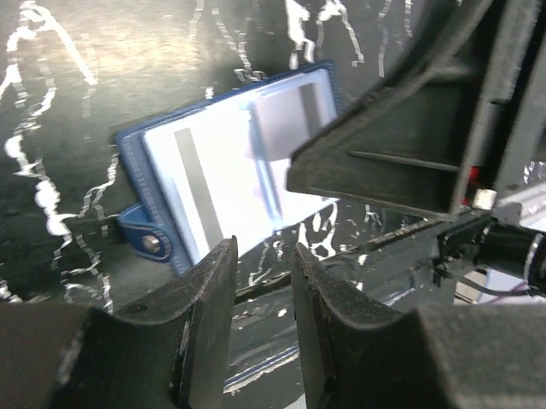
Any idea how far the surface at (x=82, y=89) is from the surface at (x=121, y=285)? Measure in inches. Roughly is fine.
4
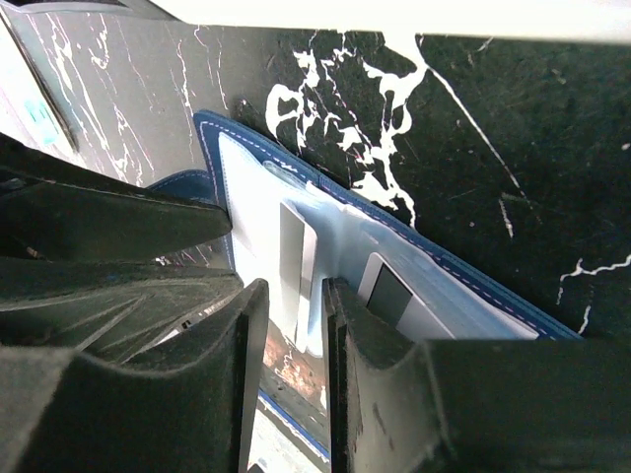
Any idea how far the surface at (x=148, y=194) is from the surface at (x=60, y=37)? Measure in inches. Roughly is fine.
6
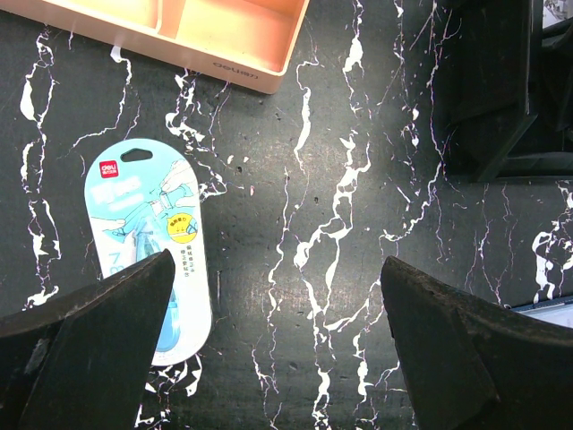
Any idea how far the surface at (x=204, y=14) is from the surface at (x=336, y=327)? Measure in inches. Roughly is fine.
10
